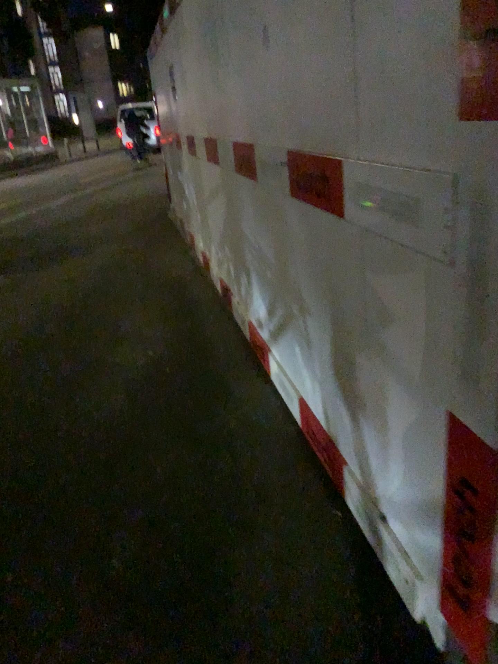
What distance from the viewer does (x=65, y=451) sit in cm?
240

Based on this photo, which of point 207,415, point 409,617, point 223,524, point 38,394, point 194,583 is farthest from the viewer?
point 38,394

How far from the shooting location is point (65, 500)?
208cm

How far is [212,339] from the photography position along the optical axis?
3.37m

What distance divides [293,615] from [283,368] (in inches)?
45.0

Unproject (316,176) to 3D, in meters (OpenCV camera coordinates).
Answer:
(0.20, -0.42, 1.59)

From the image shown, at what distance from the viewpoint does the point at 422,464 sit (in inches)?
48.3

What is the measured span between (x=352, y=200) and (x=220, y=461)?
1.25m

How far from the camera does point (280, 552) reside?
1709mm

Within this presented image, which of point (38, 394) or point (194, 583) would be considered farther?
point (38, 394)

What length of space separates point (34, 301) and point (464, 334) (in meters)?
4.26

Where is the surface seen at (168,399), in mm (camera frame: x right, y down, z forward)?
(-386, 364, 2709)

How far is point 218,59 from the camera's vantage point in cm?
276

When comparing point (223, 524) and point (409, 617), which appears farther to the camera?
point (223, 524)

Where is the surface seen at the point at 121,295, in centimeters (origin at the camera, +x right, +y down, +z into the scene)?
(-102, -23, 448)

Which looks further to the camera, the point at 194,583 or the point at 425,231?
the point at 194,583

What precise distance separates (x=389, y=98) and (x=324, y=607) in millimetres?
1266

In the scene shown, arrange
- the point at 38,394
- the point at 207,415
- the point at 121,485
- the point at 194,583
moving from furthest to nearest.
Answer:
the point at 38,394
the point at 207,415
the point at 121,485
the point at 194,583

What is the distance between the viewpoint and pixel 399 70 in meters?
1.03

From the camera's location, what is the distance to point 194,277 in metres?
4.75

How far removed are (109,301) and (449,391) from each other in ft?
12.1

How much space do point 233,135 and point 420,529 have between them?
6.68ft

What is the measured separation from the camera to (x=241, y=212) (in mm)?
2885
